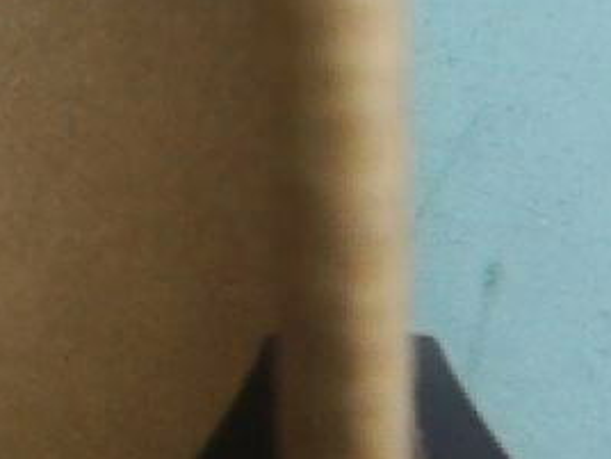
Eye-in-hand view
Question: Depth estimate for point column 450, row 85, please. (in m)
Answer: 0.390 m

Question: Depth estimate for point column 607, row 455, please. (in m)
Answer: 0.375 m

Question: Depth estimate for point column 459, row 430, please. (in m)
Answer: 0.100 m

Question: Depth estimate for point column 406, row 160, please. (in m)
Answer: 0.386 m

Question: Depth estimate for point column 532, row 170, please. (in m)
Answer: 0.387 m

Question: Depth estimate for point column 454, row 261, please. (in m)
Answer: 0.382 m

